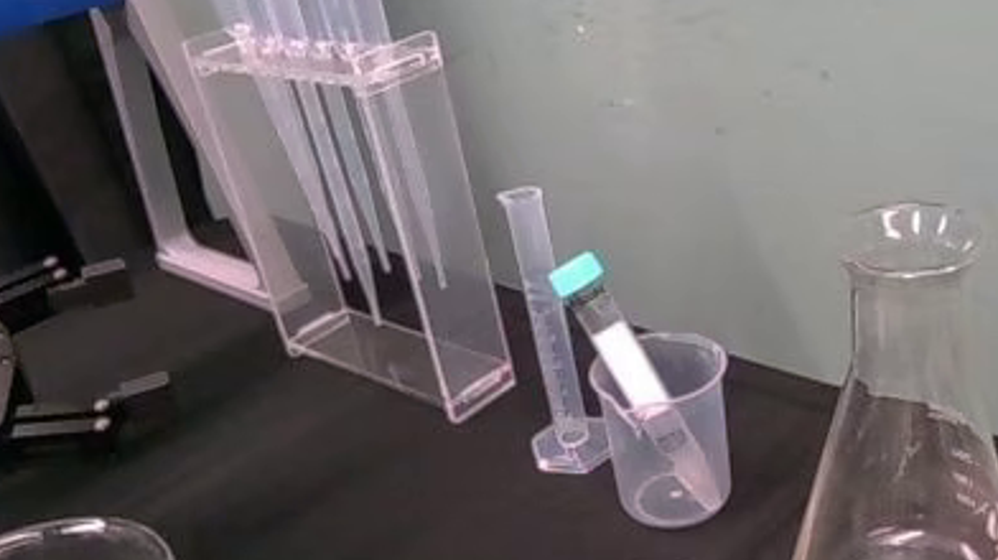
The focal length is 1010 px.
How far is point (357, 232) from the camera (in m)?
0.572
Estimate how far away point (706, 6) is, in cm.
77.8
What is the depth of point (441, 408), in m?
0.545
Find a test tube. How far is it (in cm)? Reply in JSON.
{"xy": [579, 281], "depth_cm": 41.1}
